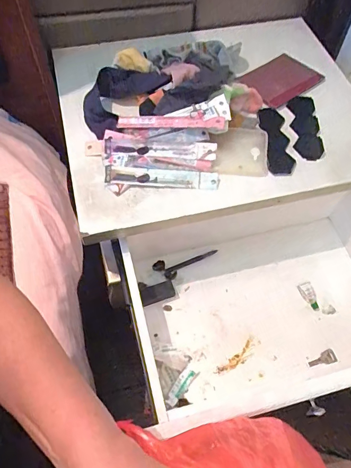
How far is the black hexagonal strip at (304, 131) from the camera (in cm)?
67.0
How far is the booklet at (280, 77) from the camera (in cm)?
72.6
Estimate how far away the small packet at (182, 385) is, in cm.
61.6
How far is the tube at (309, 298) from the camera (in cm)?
69.5
